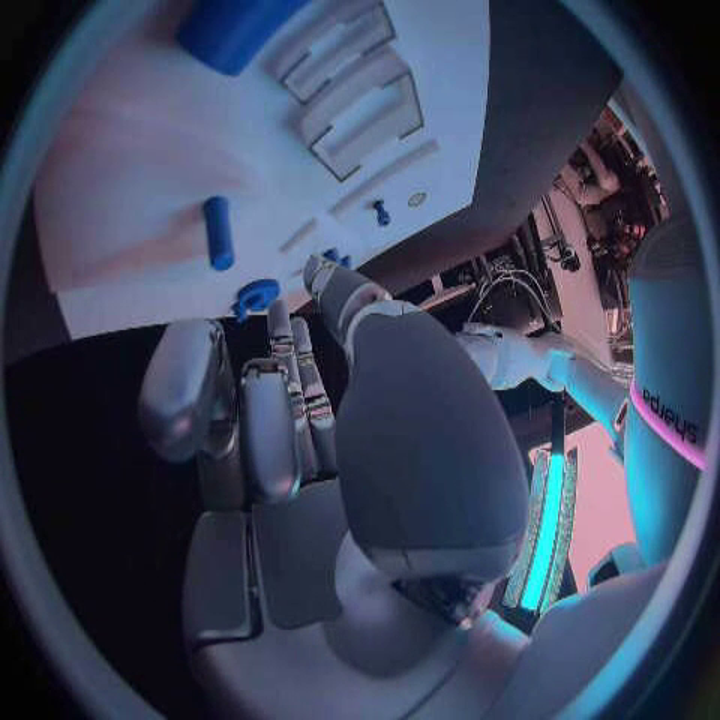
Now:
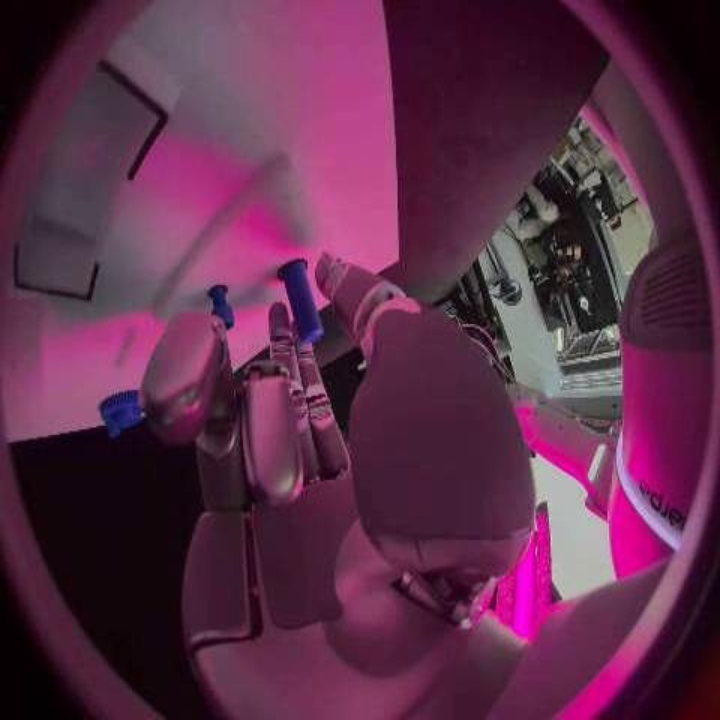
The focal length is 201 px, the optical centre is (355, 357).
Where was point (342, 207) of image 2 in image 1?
[451, 167]
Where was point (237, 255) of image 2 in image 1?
[398, 184]
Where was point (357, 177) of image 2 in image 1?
[462, 153]
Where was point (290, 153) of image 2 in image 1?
[438, 140]
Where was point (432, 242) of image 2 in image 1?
[496, 194]
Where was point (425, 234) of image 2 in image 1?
[491, 188]
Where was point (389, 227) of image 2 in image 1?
[471, 181]
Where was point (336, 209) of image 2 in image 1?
[448, 168]
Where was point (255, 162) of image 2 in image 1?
[424, 141]
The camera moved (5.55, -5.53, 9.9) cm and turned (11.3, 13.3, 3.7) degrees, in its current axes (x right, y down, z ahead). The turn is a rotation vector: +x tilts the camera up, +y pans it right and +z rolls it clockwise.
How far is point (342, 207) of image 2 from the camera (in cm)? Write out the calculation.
Match in image 1: (451, 167)
Lens distortion: too large to triangulate
Depth by eye ≈ 11.0 cm
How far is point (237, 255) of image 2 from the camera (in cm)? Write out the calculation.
Match in image 1: (398, 184)
Lens distortion: too large to triangulate
Depth by eye ≈ 9.3 cm
